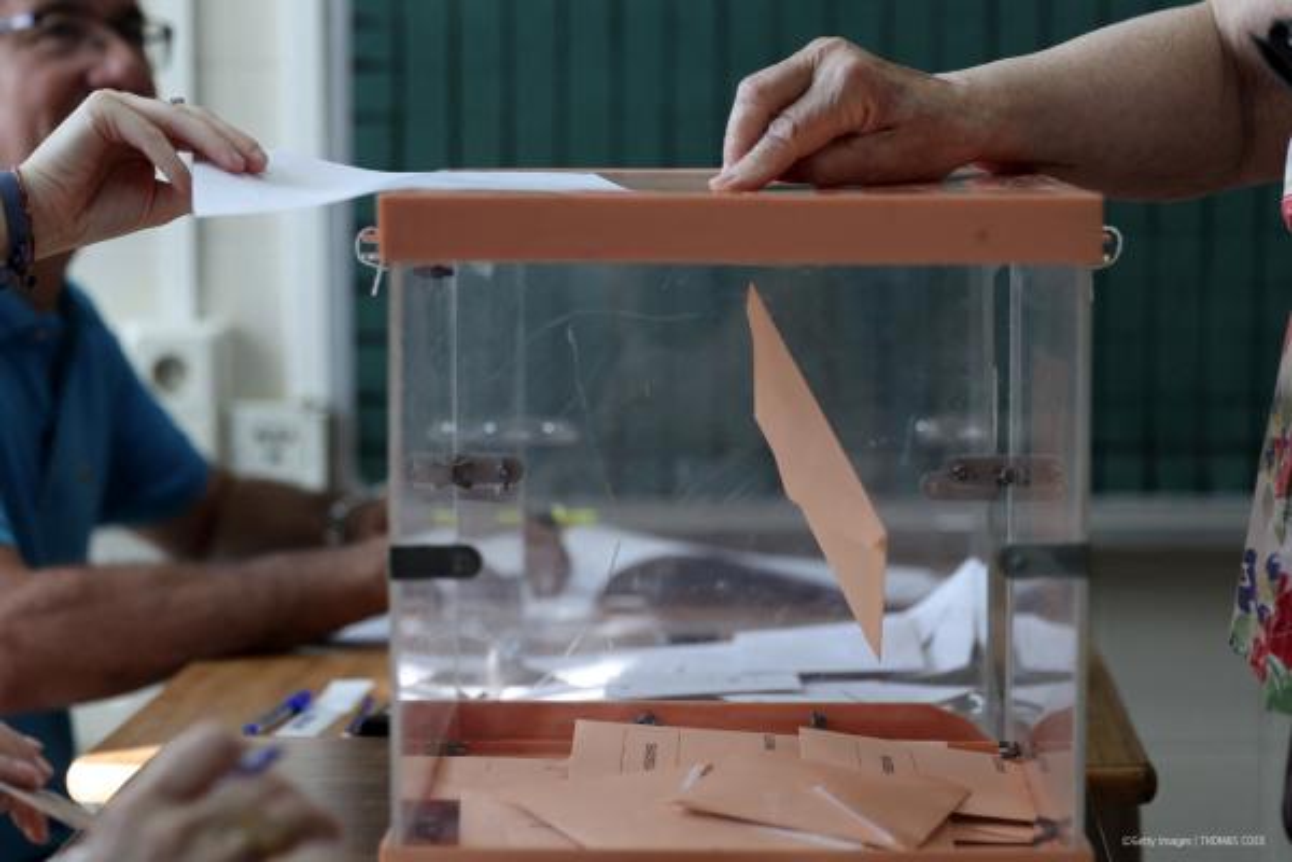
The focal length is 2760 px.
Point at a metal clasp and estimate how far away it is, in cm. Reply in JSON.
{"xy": [995, 477], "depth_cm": 175.9}
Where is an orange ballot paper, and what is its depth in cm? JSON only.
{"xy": [817, 475], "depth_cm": 164.2}
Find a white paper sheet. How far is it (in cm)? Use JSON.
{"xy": [354, 184], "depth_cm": 164.4}
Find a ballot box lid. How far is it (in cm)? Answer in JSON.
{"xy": [754, 223], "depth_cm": 148.8}
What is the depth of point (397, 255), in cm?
148.0
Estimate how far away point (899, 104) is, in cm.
178.5
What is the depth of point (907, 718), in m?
1.746
